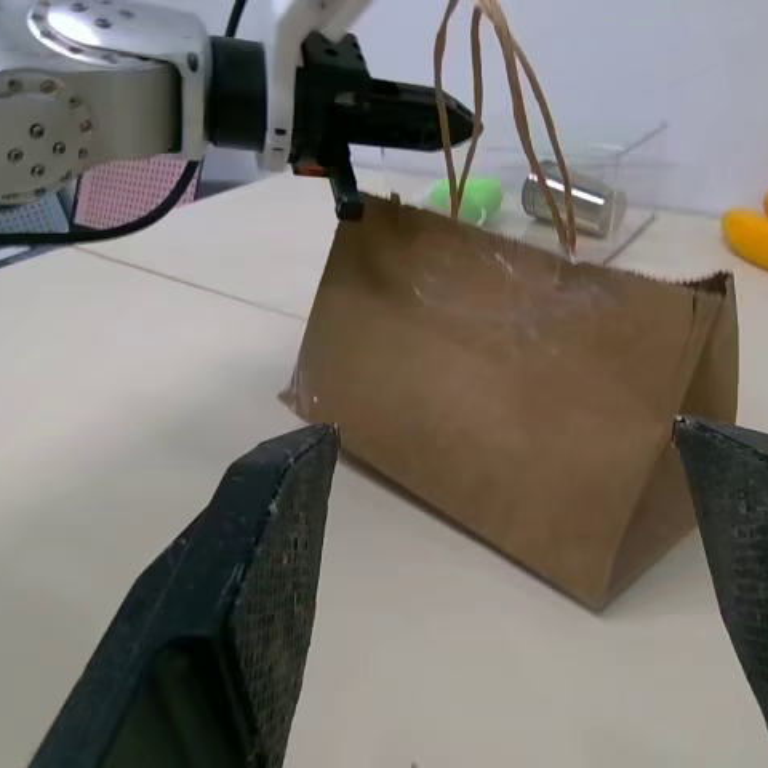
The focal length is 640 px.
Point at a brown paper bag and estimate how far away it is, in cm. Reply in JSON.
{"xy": [514, 423], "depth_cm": 27.2}
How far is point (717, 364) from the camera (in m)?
0.232
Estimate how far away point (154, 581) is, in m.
0.062
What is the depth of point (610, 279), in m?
0.241
